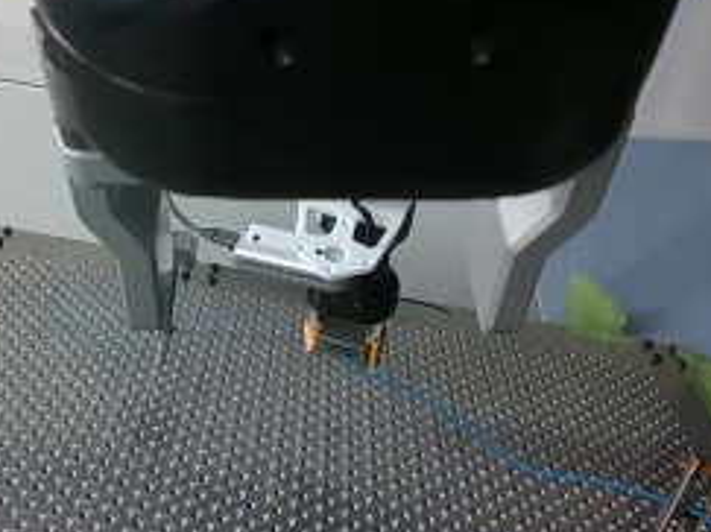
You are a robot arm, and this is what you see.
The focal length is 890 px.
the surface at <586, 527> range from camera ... 0.744 m
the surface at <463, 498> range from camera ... 0.743 m
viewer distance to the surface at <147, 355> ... 0.827 m
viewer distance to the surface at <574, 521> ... 0.749 m
